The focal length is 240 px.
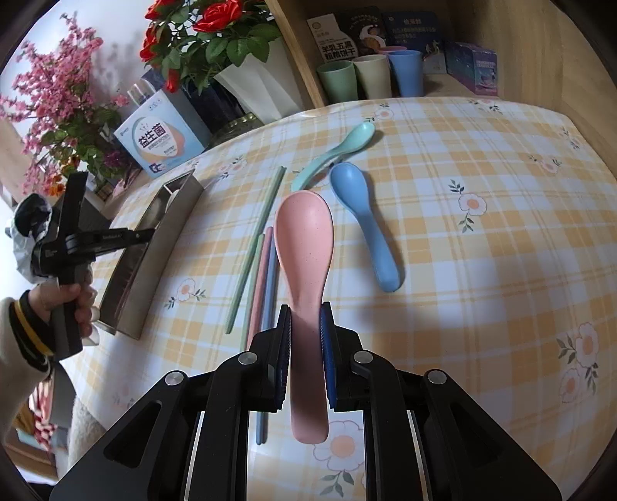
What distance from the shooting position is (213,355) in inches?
7.61

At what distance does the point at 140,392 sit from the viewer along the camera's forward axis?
193 mm

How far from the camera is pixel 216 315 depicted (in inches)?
8.55

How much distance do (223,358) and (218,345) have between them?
0.01m

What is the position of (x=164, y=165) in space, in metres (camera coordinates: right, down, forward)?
(-0.447, -0.290, 0.629)

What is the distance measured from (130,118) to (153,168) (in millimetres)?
206

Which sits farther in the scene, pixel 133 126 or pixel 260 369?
pixel 133 126

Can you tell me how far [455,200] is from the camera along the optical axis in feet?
0.63

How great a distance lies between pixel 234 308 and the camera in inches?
8.46

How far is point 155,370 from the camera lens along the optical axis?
20.5 centimetres

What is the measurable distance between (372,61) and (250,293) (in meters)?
0.44

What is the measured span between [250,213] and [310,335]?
211mm

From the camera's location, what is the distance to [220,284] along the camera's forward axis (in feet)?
0.78

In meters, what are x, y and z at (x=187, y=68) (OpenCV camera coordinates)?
(-0.212, -0.342, 0.292)

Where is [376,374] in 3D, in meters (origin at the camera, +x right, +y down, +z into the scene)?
(0.024, 0.039, 0.069)

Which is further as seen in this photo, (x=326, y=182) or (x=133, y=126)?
(x=133, y=126)

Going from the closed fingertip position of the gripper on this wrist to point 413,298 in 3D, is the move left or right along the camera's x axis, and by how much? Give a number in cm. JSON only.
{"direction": "right", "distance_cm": 8.0}

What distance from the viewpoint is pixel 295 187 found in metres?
0.27

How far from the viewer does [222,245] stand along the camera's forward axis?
272mm

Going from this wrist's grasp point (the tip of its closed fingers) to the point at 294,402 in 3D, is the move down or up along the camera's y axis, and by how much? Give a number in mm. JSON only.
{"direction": "down", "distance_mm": 31}

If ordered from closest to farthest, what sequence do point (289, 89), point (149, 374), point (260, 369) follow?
point (260, 369), point (149, 374), point (289, 89)

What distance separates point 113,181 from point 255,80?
1126mm

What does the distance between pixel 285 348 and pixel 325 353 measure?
1.6 centimetres

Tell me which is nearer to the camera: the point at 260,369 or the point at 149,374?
the point at 260,369

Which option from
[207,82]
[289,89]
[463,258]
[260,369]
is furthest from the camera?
[289,89]

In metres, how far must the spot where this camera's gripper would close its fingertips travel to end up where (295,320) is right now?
0.02

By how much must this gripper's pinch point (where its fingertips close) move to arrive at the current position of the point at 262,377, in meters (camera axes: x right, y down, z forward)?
(-0.015, 0.005, -0.057)
